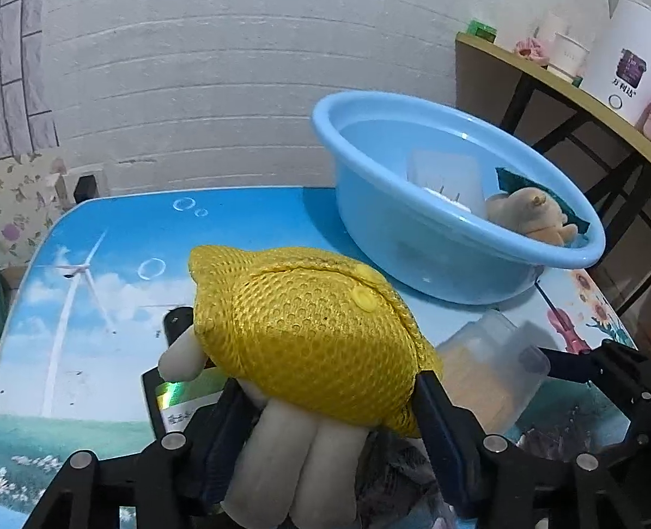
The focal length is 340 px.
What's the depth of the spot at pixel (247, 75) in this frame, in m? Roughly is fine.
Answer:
That's 0.60 m.
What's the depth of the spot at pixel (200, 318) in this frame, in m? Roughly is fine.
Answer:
That's 0.09 m.
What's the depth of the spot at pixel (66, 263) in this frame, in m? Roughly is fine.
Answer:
That's 0.21 m.
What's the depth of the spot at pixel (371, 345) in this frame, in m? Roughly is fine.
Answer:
That's 0.09 m.
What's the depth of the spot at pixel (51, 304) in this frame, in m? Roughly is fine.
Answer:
That's 0.18 m.
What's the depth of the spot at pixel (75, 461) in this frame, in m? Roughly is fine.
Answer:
That's 0.05 m.
